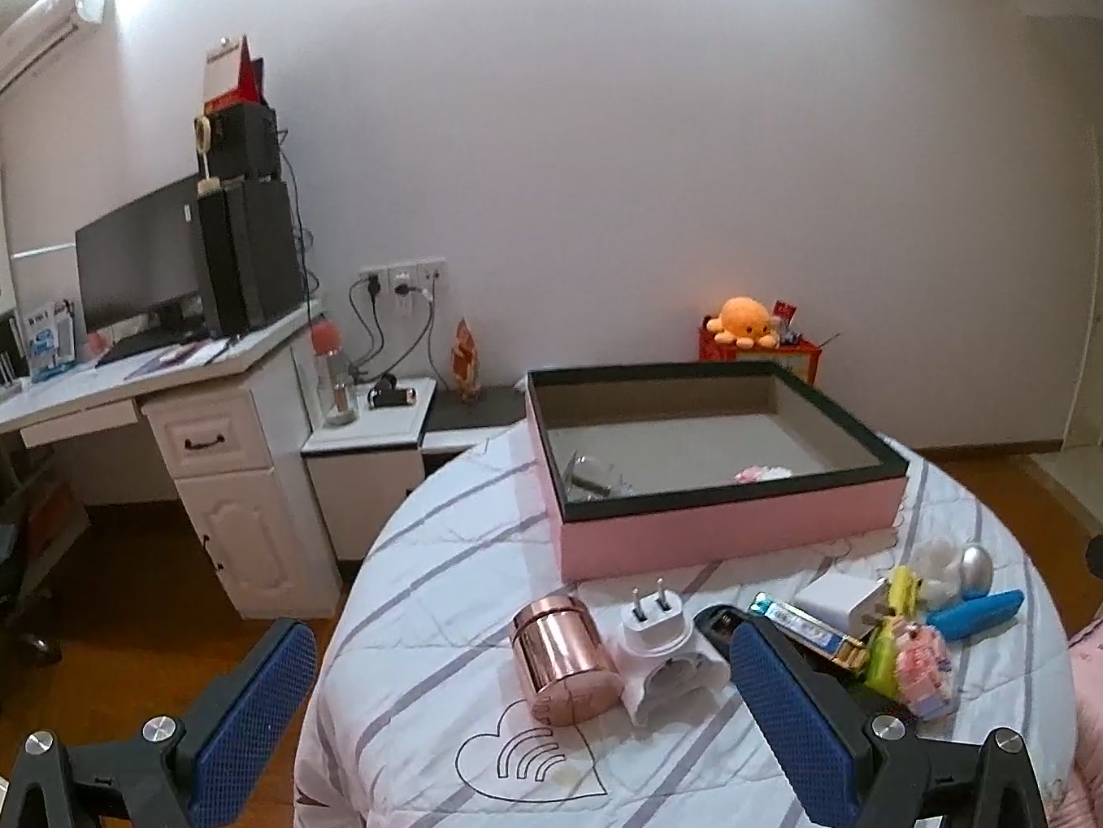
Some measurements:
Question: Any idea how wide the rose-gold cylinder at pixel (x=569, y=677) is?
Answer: about 4.3cm

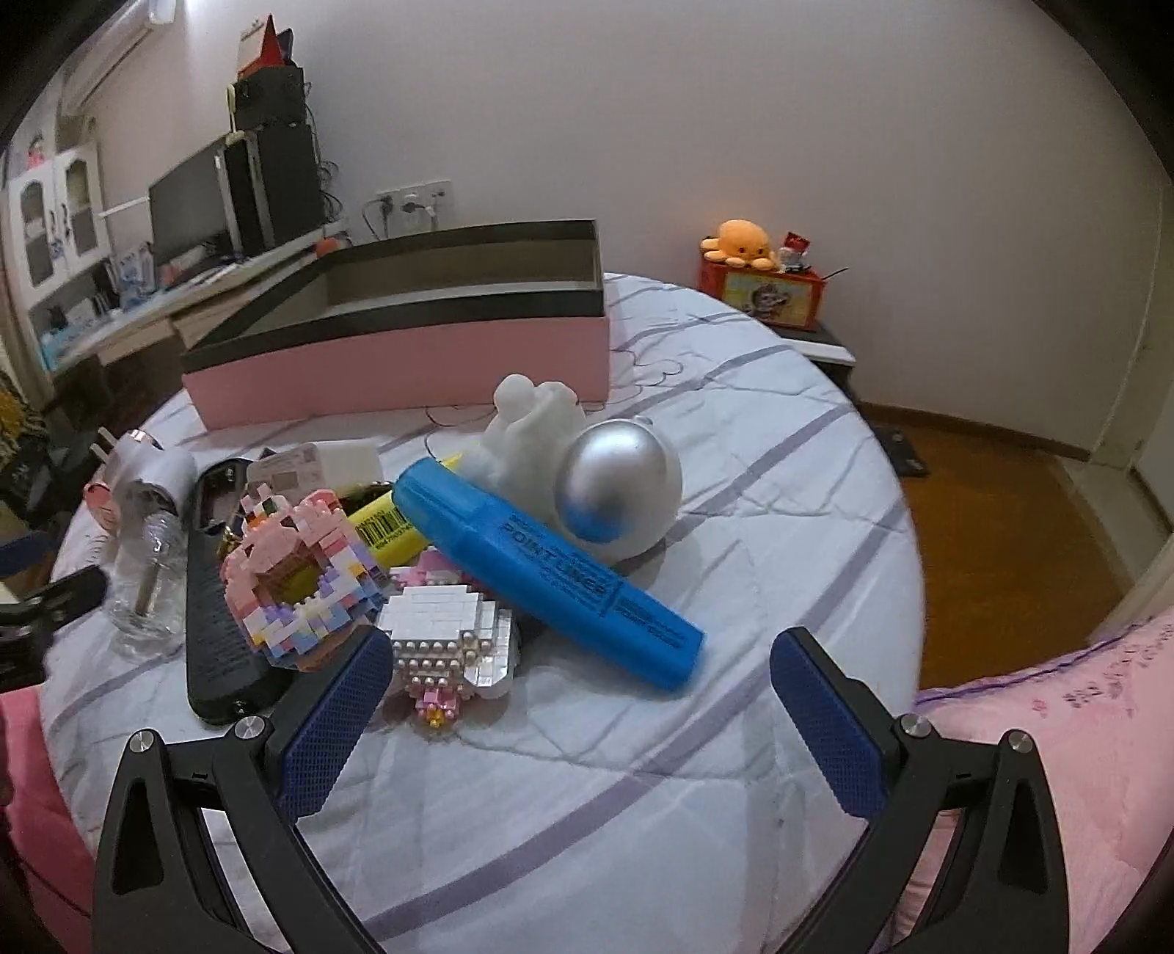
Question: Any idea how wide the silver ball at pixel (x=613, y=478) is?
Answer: about 3.8cm

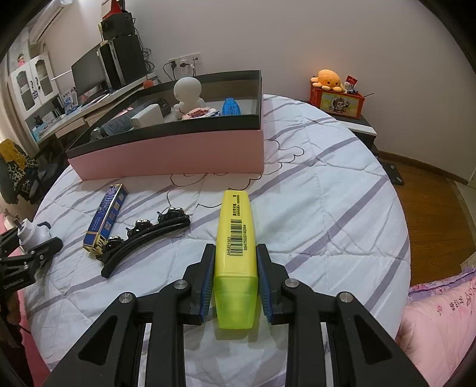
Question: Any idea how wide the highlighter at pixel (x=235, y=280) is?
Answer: about 2.3cm

